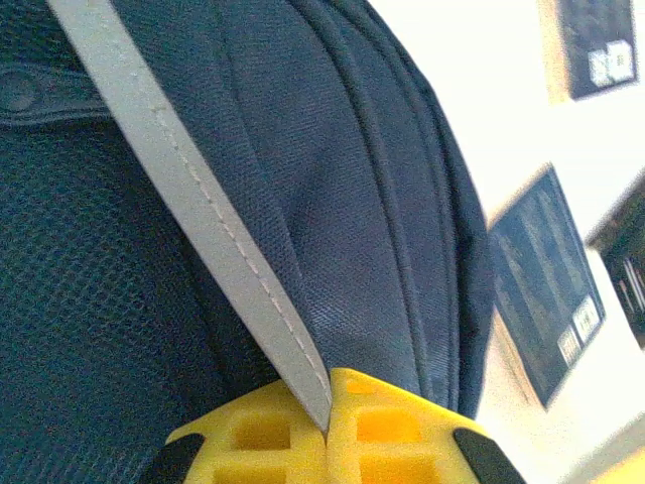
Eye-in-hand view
the surface at (538,314) distance from the surface at (467,38) = 23.6 cm
the surface at (534,281) distance from lens = 33.9 cm
the surface at (467,38) camera depth = 29.8 cm
the surface at (566,200) distance from lens = 36.5 cm
